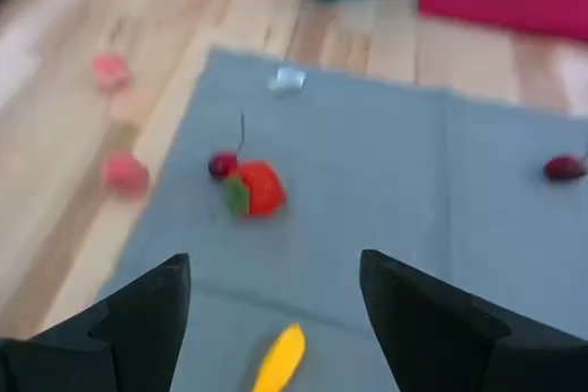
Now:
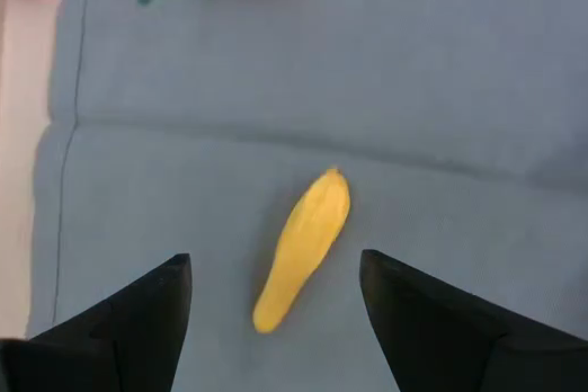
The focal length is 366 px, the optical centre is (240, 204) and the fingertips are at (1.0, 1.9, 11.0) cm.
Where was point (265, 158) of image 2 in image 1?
[254, 313]
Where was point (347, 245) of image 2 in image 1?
[301, 379]
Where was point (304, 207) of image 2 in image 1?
[279, 343]
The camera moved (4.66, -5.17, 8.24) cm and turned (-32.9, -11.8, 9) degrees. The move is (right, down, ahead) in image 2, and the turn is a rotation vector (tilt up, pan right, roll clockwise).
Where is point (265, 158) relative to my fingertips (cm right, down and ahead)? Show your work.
Match in image 1: (254, 313)
Lens distortion: small
With the camera's turn undone = (254, 313) rotated by (32.9, 11.8, -9) degrees = (333, 87)
Shift in y = 87 - 158 = -71 px
Pixels from centre = 87 - 204 = -117 px
Depth = (focal length * move down - pixels from centre * move ahead) / shift = (366 * (-5.17) - (-117) * 8.24) / (-71) = (-1892.22 - (-964.08)) / (-71) = -928.14 / (-71) = 13.1 cm
Right of the camera = (x - centre x) * depth / focal length = (265 - 240) * 13.1 / 366 = 0.9 cm
Down from the camera = (y - centre y) * depth / focal length = (158 - 204) * 13.1 / 366 = -1.6 cm
From the fingertips = (right, down, depth) - fingertips = (0.9, -1.6, 13.1) - (1.0, 1.9, 11.0) = (-0.1, -3.5, 2.1) cm
If I closed now, would that point be between the fingertips? no
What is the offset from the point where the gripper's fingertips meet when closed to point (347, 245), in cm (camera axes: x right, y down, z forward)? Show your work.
Match in image 1: (301, 379)
Lens distortion: small
With the camera's turn undone = (301, 379) rotated by (32.9, 11.8, -9) degrees = (385, 143)
Shift in y = 143 - 245 = -102 px
Pixels from centre = 143 - 204 = -61 px
Depth = (focal length * move down - pixels from centre * move ahead) / shift = (366 * (-5.17) - (-61) * 8.24) / (-102) = (-1892.22 - (-502.64)) / (-102) = -1389.58 / (-102) = 13.6 cm
Right of the camera = (x - centre x) * depth / focal length = (347 - 240) * 13.6 / 366 = 4.0 cm
Down from the camera = (y - centre y) * depth / focal length = (245 - 204) * 13.6 / 366 = 1.5 cm
From the fingertips = (right, down, depth) - fingertips = (4.0, 1.5, 13.6) - (1.0, 1.9, 11.0) = (3.0, -0.4, 2.6) cm
If I closed now, would that point be between the fingertips? no
